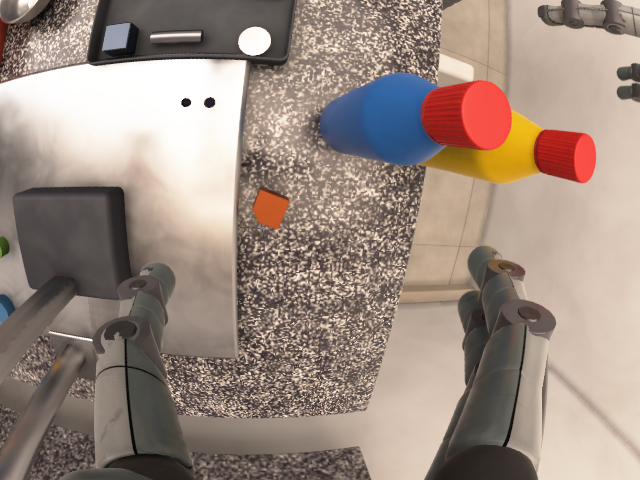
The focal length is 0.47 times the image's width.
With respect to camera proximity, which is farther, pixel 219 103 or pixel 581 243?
pixel 581 243

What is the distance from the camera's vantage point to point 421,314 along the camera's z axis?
1.384 metres

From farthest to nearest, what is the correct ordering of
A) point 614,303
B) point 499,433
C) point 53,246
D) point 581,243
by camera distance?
point 581,243
point 614,303
point 53,246
point 499,433

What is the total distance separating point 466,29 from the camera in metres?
1.125

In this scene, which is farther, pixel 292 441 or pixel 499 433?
pixel 292 441

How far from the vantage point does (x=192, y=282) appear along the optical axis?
0.346 metres

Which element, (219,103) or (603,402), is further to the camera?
(603,402)

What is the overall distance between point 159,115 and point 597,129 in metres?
1.410

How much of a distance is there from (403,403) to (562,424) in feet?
2.046

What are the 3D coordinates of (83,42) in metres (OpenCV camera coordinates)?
(-0.296, -0.247, 0.231)

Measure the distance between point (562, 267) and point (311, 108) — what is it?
4.153 ft

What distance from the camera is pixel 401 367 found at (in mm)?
1004

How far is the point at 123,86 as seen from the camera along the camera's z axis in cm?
25.3

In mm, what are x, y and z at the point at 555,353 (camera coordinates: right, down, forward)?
(1027, 495, 952)

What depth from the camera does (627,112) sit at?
610 mm

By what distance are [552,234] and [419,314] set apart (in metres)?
0.748

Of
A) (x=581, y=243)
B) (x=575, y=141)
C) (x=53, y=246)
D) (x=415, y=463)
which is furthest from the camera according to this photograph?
(x=581, y=243)

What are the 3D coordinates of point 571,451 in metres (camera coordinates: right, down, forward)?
(0.812, 0.683, 0.540)

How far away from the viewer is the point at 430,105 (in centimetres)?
13.6

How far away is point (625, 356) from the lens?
0.611 m

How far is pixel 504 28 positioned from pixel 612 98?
799mm

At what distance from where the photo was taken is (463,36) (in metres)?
1.137

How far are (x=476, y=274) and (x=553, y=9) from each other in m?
0.216
